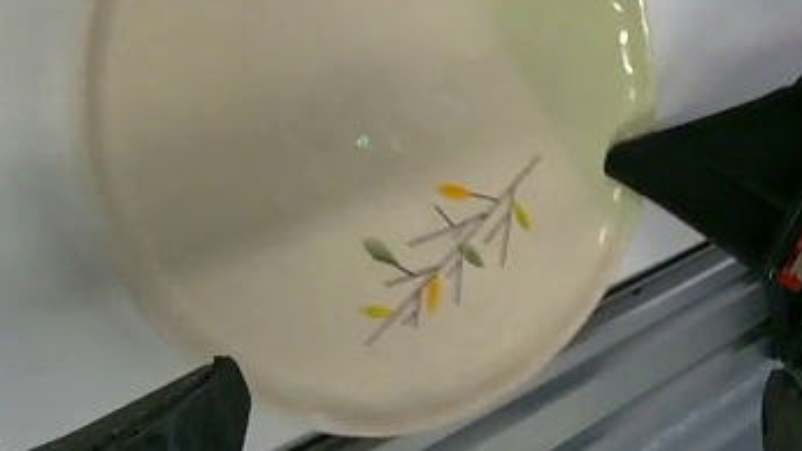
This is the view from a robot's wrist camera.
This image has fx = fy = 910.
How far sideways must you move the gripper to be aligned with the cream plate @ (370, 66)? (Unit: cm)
Just about 4.8 centimetres left.
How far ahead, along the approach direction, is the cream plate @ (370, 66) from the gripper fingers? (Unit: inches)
Approximately 6.0 inches.
